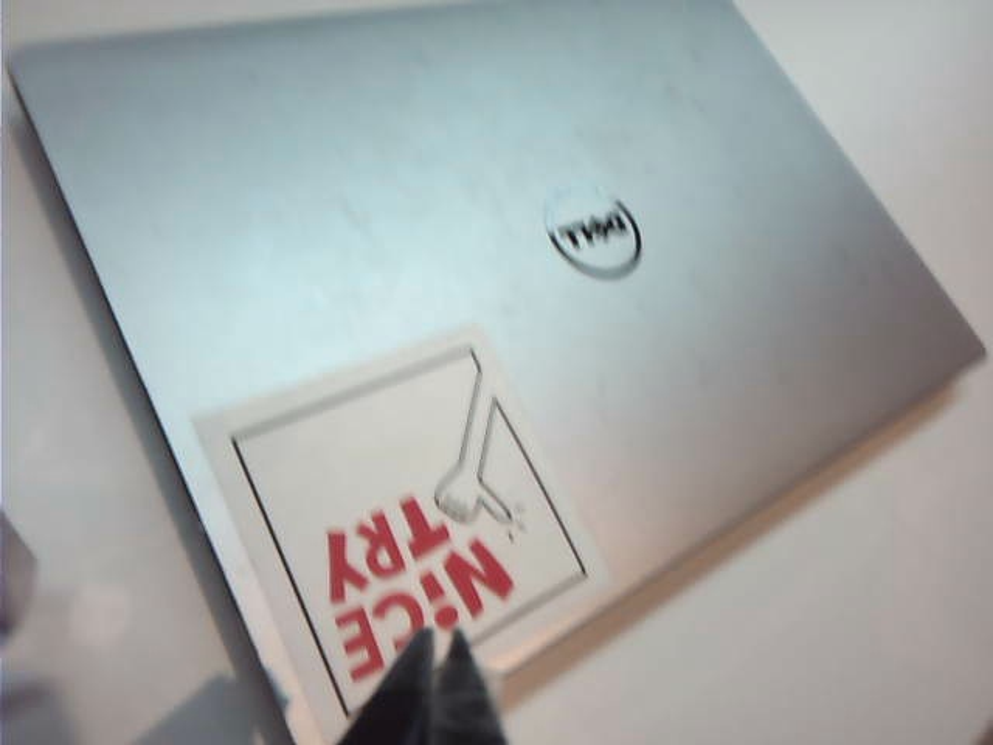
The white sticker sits 0.105 metres from the gripper's fingertips.
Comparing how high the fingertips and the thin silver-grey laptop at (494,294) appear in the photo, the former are lower.
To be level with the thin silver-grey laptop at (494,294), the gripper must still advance 0.156 metres.
